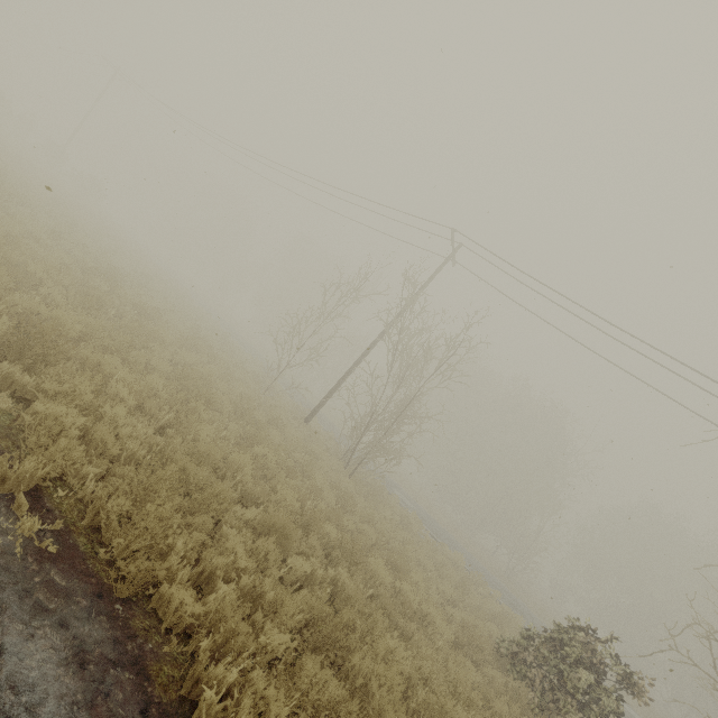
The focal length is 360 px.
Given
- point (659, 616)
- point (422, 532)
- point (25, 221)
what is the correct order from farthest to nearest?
point (659, 616)
point (422, 532)
point (25, 221)

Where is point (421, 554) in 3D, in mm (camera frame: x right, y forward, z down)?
(2005, 11562, 6305)

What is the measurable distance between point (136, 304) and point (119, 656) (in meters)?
11.5

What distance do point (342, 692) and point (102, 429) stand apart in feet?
13.7

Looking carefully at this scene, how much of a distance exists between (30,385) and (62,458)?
1.45 m

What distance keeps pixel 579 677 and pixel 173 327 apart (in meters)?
15.5

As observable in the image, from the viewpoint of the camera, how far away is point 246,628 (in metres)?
3.45

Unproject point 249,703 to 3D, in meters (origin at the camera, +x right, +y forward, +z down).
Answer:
(-0.90, 2.97, 2.85)

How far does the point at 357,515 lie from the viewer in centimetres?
1065

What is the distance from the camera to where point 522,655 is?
28.8 feet

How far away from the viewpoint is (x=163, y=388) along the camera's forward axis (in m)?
7.90

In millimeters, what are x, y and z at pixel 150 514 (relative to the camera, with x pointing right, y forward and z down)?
(-2181, 3762, 1628)

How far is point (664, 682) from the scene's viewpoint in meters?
25.5

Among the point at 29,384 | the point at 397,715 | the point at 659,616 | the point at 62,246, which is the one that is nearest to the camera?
the point at 397,715

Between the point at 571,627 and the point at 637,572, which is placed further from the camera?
the point at 637,572

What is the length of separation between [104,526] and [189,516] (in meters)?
1.07

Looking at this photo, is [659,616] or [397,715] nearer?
[397,715]

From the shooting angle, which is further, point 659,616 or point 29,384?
point 659,616

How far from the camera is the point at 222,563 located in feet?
14.4

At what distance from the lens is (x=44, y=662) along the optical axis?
2646mm

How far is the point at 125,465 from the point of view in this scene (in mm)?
5066

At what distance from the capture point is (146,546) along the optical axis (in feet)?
13.5
